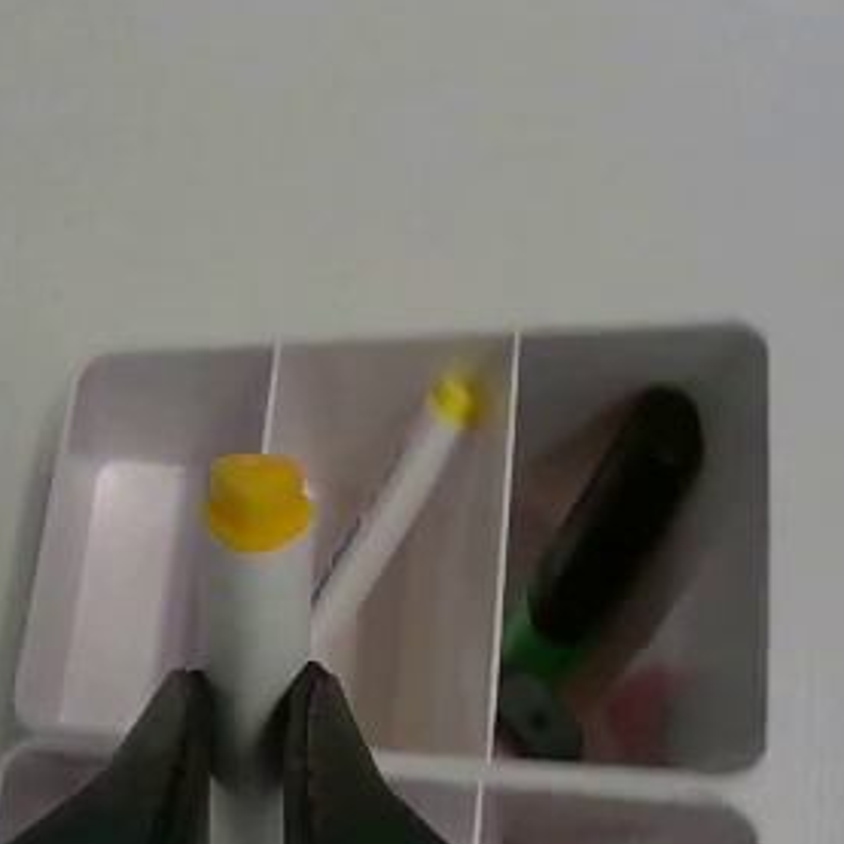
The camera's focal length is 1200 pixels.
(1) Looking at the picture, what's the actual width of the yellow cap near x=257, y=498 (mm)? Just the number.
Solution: 11
